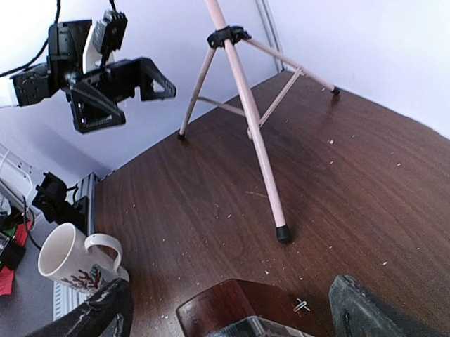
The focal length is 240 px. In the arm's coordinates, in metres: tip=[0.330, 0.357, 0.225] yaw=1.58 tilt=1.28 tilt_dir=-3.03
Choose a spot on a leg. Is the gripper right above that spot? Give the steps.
Leg: pixel (211, 52)
Going straight down, the gripper lands at: (243, 304)
Offset right in the image ~ -0.024 m
Offset up in the image ~ 0.381 m
Image right, in the arm's axes = (cos(yaw), sin(yaw)) = (cos(1.58), sin(1.58)) = (-0.009, 1.000)
Image up, in the arm's axes = (-sin(yaw), cos(yaw)) = (-1.000, -0.009)
Move = offset right * image right + offset up * image up = -0.024 * (-0.009, 1.000) + 0.381 * (-1.000, -0.009) = (-0.381, -0.027) m
Target = tip + move = (0.330, 0.357) + (-0.381, -0.027) = (-0.051, 0.330) m
Distance to move = sqrt((-0.381)**2 + (-0.027)**2) = 0.382 m
Lined up (within 0.02 m)? 0.382 >= 0.02, so no
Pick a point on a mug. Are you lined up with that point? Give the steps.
Mug: pixel (71, 260)
Going straight down, the gripper lands at: (243, 304)
Offset right in the image ~ -0.252 m
Offset up in the image ~ 0.079 m
Image right, in the arm's axes = (cos(yaw), sin(yaw)) = (cos(1.58), sin(1.58)) = (-0.009, 1.000)
Image up, in the arm's axes = (-sin(yaw), cos(yaw)) = (-1.000, -0.009)
Move = offset right * image right + offset up * image up = -0.252 * (-0.009, 1.000) + 0.079 * (-1.000, -0.009) = (-0.077, -0.253) m
Target = tip + move = (0.330, 0.357) + (-0.077, -0.253) = (0.253, 0.104) m
Distance to move = sqrt((-0.077)**2 + (-0.253)**2) = 0.264 m
Lined up (within 0.02 m)? 0.264 >= 0.02, so no
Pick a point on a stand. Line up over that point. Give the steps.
Stand: pixel (226, 36)
Going straight down, the gripper lands at: (243, 304)
Offset right in the image ~ 0.010 m (measured in the arm's xy plane; from this camera angle, the point appears left of the landing spot)
Offset up in the image ~ 0.345 m
Image right, in the arm's axes = (cos(yaw), sin(yaw)) = (cos(1.58), sin(1.58)) = (-0.009, 1.000)
Image up, in the arm's axes = (-sin(yaw), cos(yaw)) = (-1.000, -0.009)
Move = offset right * image right + offset up * image up = 0.010 * (-0.009, 1.000) + 0.345 * (-1.000, -0.009) = (-0.345, 0.007) m
Target = tip + move = (0.330, 0.357) + (-0.345, 0.007) = (-0.015, 0.364) m
Distance to move = sqrt((-0.345)**2 + 0.007**2) = 0.345 m
Lined up before moving (within 0.02 m)? 0.345 >= 0.02, so no
